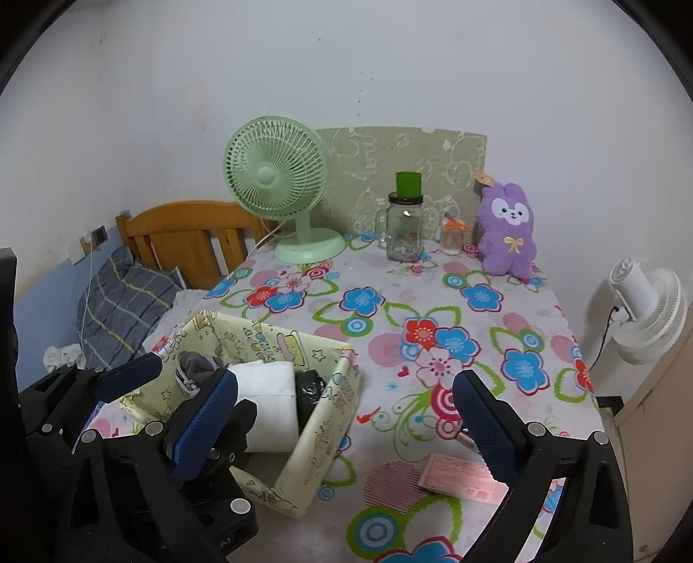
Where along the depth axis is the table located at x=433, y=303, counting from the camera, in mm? ~434 mm.
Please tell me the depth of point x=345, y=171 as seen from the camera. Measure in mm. ~617 mm.
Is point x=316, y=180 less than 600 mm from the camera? Yes.
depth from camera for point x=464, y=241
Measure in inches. ~24 in.
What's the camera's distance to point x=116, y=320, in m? ~0.72 m.
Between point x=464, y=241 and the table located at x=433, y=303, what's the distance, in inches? ~11 in.
